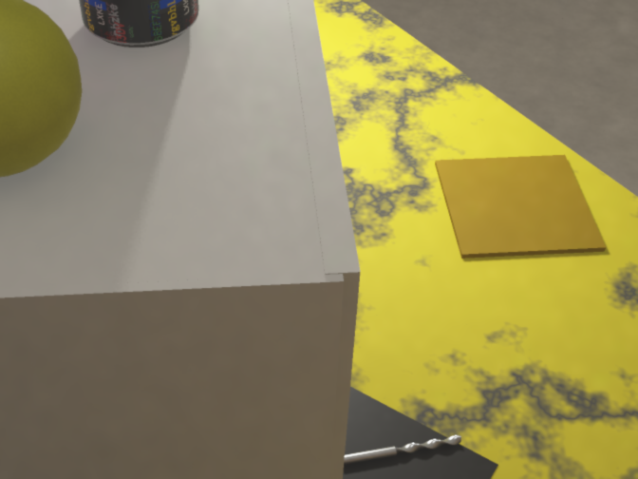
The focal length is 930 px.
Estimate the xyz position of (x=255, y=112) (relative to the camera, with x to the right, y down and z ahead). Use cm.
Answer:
(-2.6, -5.2, 38.1)

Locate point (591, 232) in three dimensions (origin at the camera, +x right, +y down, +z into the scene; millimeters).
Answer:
(202, -5, 699)

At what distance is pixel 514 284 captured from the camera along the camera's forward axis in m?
0.665

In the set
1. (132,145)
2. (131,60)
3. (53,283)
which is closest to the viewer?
(53,283)

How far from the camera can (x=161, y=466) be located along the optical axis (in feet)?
1.262

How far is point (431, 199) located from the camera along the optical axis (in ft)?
2.385

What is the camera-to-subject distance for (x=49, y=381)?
33.9cm

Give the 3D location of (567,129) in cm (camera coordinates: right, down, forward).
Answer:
(59.1, -26.1, 224.8)

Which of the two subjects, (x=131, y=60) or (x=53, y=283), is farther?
(x=131, y=60)

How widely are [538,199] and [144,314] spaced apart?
18.48 inches

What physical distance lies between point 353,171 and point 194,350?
431 millimetres

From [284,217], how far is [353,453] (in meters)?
0.259

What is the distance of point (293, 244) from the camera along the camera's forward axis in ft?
1.074

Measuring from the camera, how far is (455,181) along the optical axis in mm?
736

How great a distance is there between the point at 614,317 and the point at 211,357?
15.40 inches

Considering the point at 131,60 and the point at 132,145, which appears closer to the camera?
the point at 132,145

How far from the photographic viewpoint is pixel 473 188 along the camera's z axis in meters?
0.731

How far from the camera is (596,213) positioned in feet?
2.364

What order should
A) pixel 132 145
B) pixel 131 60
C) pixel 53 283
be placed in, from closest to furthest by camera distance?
pixel 53 283 < pixel 132 145 < pixel 131 60

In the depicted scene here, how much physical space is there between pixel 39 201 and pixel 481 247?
410mm

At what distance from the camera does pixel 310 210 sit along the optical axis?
1.116 ft

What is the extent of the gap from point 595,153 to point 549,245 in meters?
1.585
